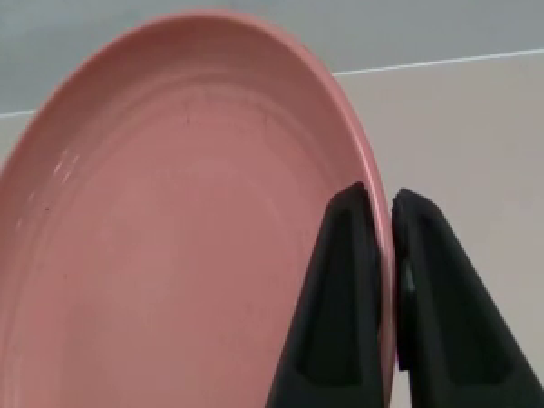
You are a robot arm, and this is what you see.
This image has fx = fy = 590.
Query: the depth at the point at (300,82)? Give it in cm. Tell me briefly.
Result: 13.5 centimetres.
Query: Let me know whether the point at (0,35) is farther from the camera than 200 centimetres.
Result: No
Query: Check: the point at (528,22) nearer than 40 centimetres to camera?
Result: No
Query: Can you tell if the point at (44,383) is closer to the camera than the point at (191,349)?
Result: No
